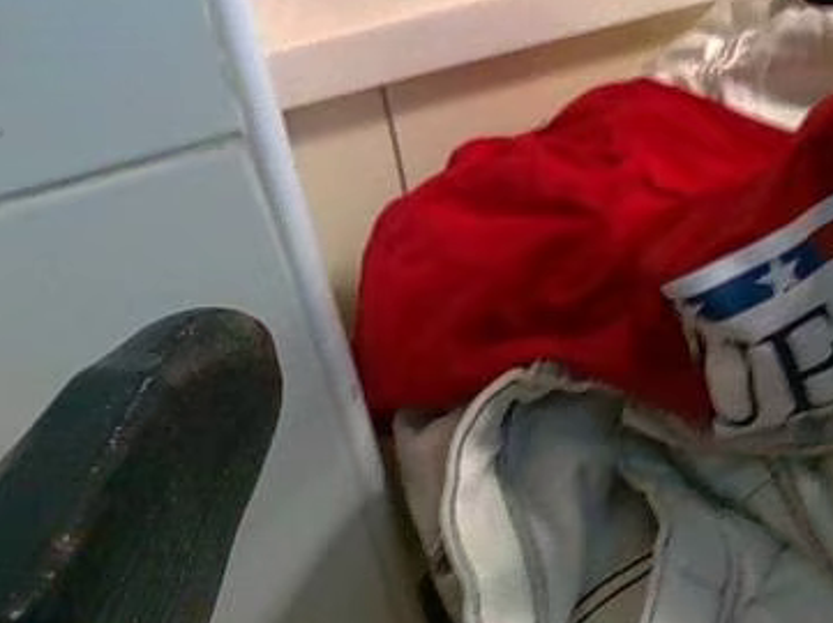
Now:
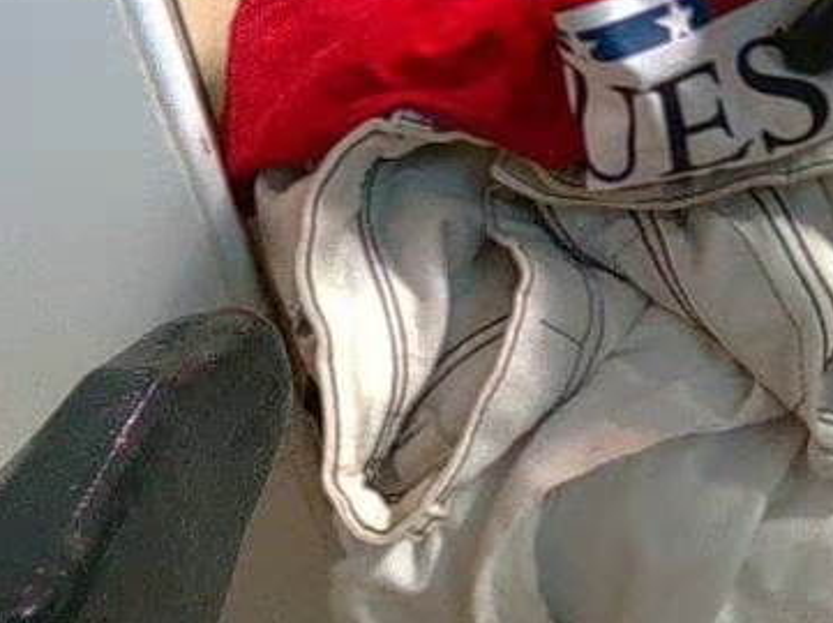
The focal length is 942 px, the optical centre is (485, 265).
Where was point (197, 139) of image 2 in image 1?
[346, 380]
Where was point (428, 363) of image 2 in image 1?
[566, 608]
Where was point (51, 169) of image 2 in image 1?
hidden
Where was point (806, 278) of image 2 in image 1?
out of view
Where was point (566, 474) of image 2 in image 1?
out of view
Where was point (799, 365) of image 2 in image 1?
out of view
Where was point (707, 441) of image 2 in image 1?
out of view
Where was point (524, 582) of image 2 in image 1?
out of view
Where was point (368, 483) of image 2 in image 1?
out of view
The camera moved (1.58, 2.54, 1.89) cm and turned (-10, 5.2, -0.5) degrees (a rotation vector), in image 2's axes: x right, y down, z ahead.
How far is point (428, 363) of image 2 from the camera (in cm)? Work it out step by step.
In image 1: (566, 608)
Lens distortion: small
Corrected for the turn = (566, 608) rotated by (10, -5.2, 0.5) degrees = (476, 431)
Disparity in y = 431 - 363 = 68 px
Pixels from centre = 431 - 265 = 166 px
Depth = (focal length · move down - pixels from centre · move ahead) / disparity = (942 · 2.54 - 166 · 1.89) / 68 = (2392.68 - 313.74) / 68 = 2078.94 / 68 = 30.6 cm
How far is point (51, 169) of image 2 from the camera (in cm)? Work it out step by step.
In image 1: hidden, so can't triangulate
Estimated depth ≈ 27.4 cm
